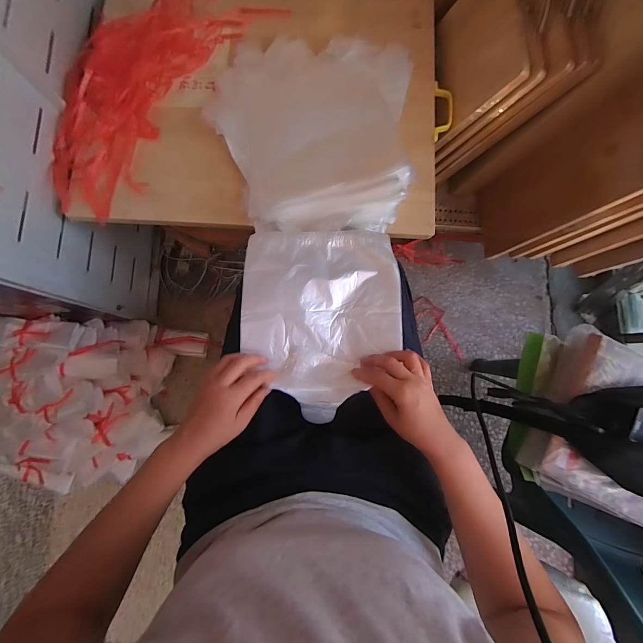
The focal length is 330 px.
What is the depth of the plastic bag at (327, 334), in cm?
47.1
